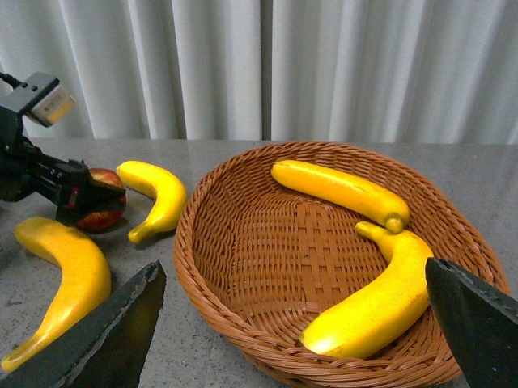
[INFO] fingertip-to-apple at column 98, row 221 lateral offset: 190 millimeters left.
[INFO] remaining stroke from fingertips to the yellow banana at column 146, row 178: 309 millimeters.
[INFO] the yellow banana at column 146, row 178 lateral displacement from the fingertips: 159 millimeters left.
[INFO] the apple at column 98, row 221 distance along gripper axis: 223 millimeters.
